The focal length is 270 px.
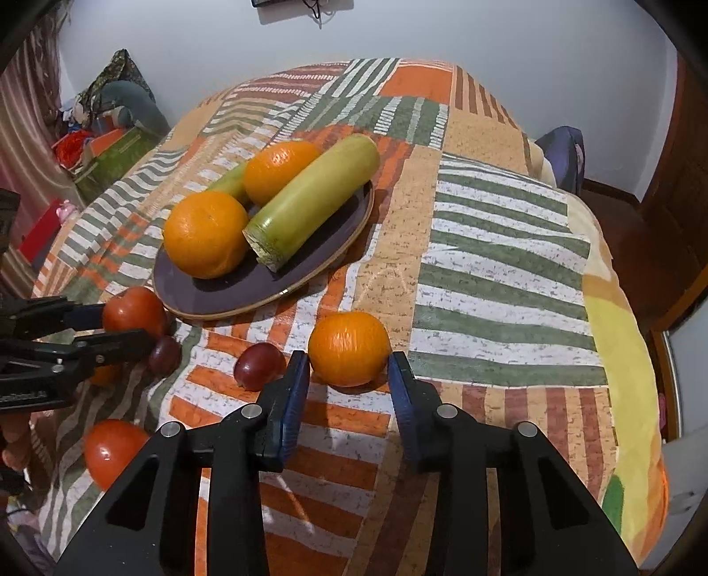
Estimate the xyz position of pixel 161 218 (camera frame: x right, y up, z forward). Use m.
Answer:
(-0.204, 0.083, 0.243)

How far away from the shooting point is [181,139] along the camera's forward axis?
396mm

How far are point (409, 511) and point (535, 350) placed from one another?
0.347 ft

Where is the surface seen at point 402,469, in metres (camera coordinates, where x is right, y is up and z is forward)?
(0.023, -0.072, 0.093)

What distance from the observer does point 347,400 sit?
0.402 feet

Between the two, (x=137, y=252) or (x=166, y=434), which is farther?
(x=137, y=252)

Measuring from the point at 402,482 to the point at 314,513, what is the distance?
39mm

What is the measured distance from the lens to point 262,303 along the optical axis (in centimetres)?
14.3

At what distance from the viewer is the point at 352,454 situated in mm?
101

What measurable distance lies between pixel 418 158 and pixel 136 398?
0.33 meters

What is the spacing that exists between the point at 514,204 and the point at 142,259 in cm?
34.8

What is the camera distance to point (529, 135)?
0.98 m

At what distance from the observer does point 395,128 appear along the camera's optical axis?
0.978ft

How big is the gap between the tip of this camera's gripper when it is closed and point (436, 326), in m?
0.05

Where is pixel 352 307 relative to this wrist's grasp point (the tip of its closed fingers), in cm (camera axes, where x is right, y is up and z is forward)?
(0.2, 2.9, 1.6)

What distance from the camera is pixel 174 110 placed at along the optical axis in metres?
1.05

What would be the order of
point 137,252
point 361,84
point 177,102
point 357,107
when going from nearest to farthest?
point 137,252, point 357,107, point 361,84, point 177,102

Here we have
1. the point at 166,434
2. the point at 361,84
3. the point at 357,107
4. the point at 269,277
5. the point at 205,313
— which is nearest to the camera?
the point at 166,434

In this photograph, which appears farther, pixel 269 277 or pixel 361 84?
pixel 361 84

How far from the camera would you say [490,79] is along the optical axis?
31.89 inches

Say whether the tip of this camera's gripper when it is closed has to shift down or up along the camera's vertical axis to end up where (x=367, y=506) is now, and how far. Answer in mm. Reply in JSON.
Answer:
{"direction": "down", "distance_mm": 50}

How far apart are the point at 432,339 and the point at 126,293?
18.9 cm

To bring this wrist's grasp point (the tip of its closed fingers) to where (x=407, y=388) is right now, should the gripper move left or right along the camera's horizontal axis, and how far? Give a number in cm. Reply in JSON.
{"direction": "right", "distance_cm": 2.0}

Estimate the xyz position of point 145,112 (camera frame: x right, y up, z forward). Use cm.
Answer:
(-109.7, 99.0, 93.7)

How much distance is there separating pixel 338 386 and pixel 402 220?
0.405 ft

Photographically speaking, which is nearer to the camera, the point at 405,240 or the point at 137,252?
the point at 405,240

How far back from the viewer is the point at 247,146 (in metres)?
0.30
